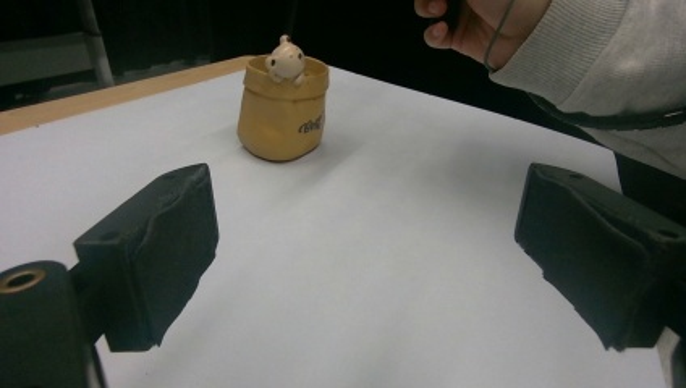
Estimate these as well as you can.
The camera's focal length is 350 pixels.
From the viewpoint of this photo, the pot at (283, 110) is 30 centimetres away.
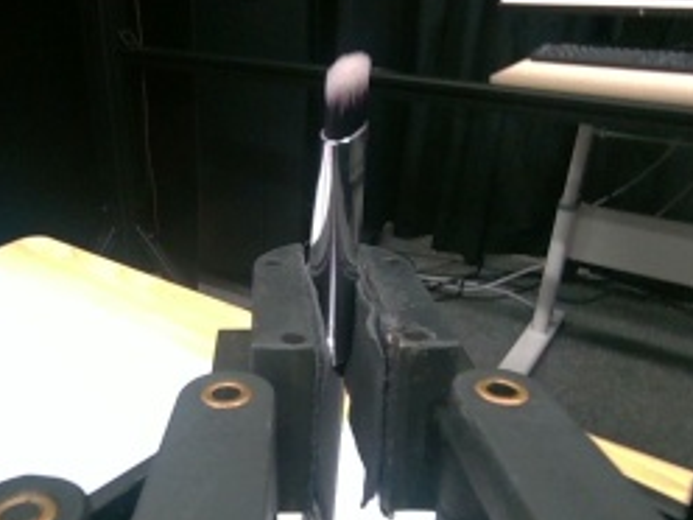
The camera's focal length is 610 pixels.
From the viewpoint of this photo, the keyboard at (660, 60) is 130 centimetres away.
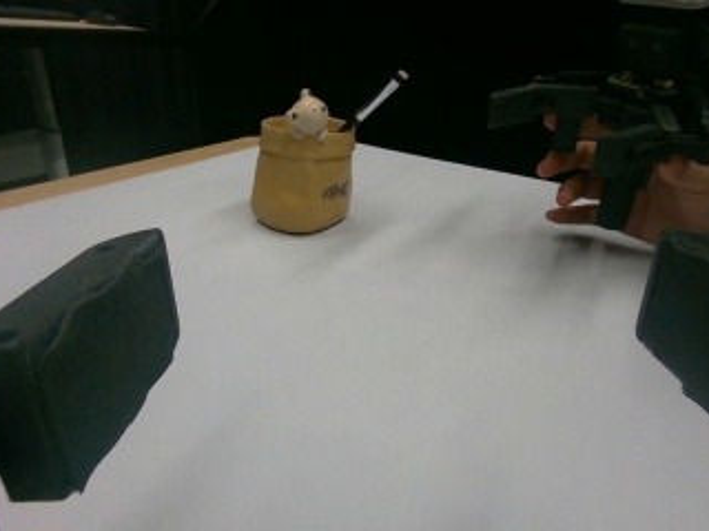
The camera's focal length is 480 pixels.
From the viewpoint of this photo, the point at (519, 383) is 24 centimetres away.
